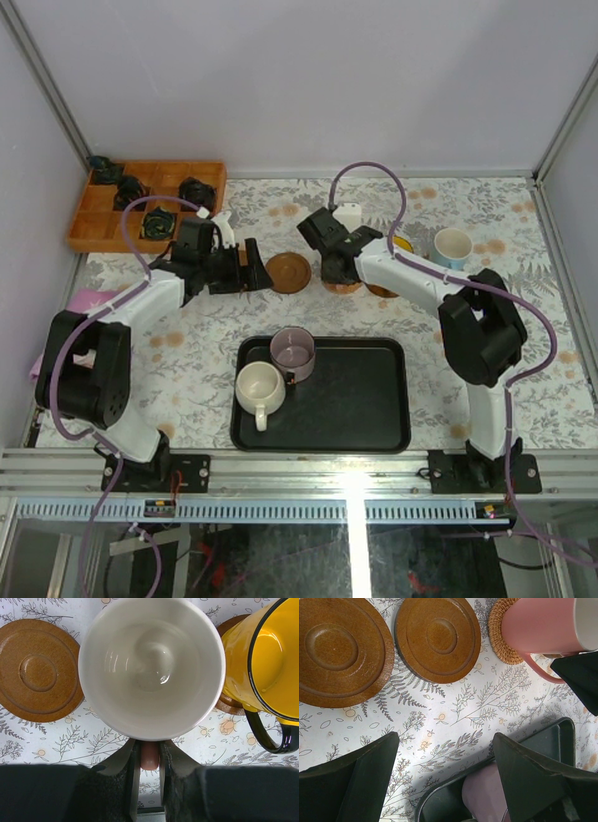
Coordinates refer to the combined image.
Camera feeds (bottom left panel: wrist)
Give me the depth of the yellow mug near 266,654. 194 millimetres.
Give me the depth of point 65,663. 196 millimetres.
Give me the depth of the pink mug near 149,668. 148 millimetres.
Give me the depth of the dark brown coaster near 230,703. 211 millimetres.
